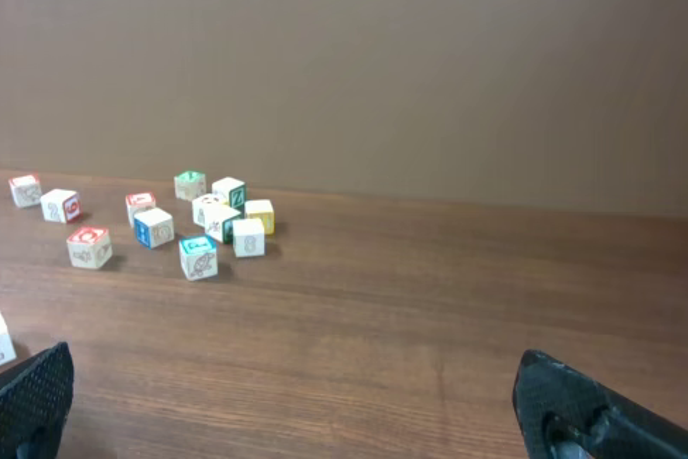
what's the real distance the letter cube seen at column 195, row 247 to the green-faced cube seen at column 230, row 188 5.4 in
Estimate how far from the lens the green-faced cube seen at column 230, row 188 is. 21.8 in
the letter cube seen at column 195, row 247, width 1.3 in
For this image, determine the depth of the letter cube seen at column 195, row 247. 17.0 in
